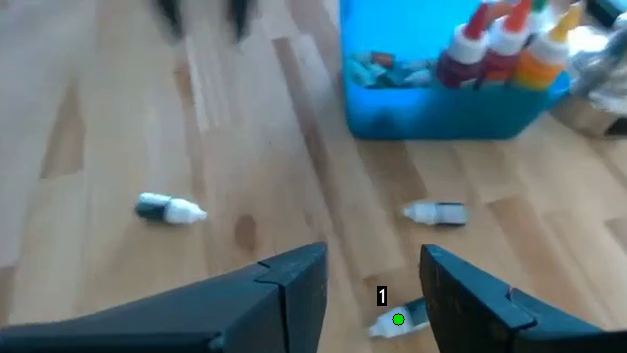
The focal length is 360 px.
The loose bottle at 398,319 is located 143 mm from the end effector's fingertips.
